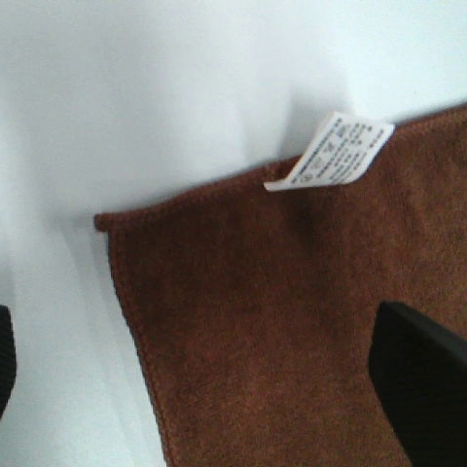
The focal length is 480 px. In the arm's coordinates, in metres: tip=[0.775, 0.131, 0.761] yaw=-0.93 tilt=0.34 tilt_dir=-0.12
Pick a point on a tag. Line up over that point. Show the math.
Tag: at (331, 150)
Going straight down, the gripper lands at: (170, 305)
Error right in the picture ≈ 0.042 m
Error up in the picture ≈ 0.048 m
Picture right, in the arm's axes = (cos(yaw), sin(yaw)) = (cos(-0.93), sin(-0.93)) = (0.598, -0.802)
Picture up, in the arm's axes = (-sin(yaw), cos(yaw)) = (0.802, 0.598)
Move = error right × picture right + error up × picture up = 0.042 × (0.598, -0.802) + 0.048 × (0.802, 0.598) = (0.064, -0.005) m
Target = tip + move = (0.775, 0.131) + (0.064, -0.005) = (0.839, 0.126) m
Distance to move = √(0.064² + (-0.005)²) = 0.064 m
Lined up before the move (within 0.02 m)? 0.064 ≥ 0.02, so no
